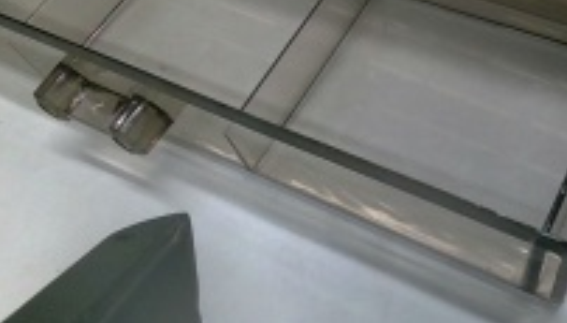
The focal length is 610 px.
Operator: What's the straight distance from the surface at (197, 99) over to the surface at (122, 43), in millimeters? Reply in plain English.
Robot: Looks like 61 millimetres.
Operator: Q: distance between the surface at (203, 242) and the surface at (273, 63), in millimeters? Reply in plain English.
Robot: That's roughly 54 millimetres.
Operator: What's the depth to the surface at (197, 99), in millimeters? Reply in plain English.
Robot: Maybe 140 millimetres.
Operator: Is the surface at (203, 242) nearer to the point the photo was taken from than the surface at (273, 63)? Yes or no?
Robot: Yes
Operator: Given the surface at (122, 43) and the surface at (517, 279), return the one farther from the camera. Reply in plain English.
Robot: The surface at (122, 43) is the farther one.
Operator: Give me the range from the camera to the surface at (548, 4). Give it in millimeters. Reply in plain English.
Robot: Its depth is about 158 millimetres.
